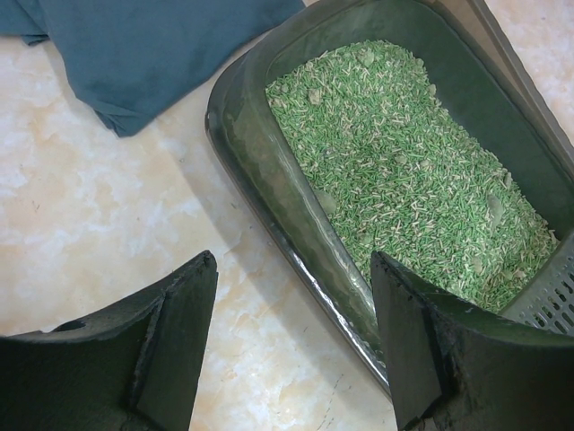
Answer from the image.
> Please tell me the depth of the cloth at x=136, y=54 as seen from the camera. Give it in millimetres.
296
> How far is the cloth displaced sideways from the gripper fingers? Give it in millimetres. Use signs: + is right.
-135
